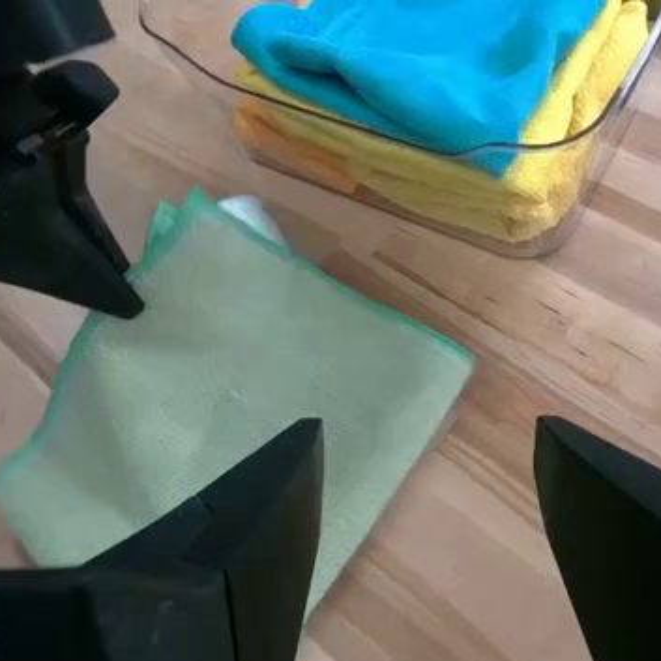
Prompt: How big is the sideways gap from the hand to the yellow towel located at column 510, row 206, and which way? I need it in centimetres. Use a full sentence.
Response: To line the gripper up with the yellow towel located at column 510, row 206, it needs to move 5.3 centimetres to the right.

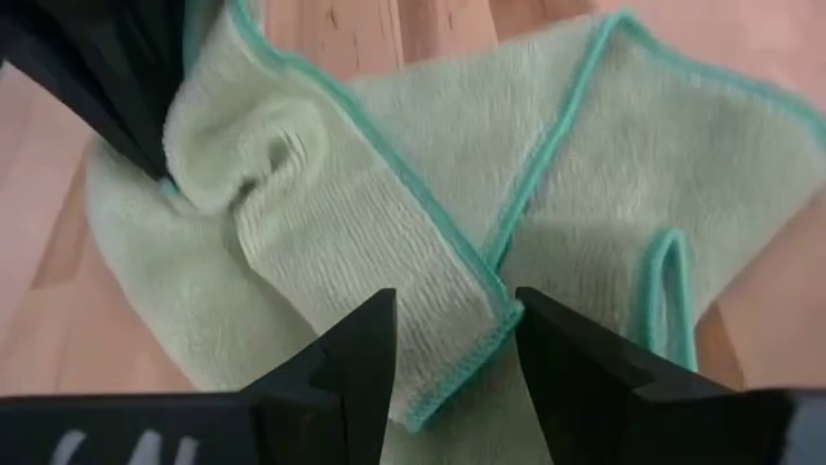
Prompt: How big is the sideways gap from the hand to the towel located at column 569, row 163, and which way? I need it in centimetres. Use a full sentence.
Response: To line the gripper up with the towel located at column 569, row 163, it needs to move 4.1 centimetres to the right.

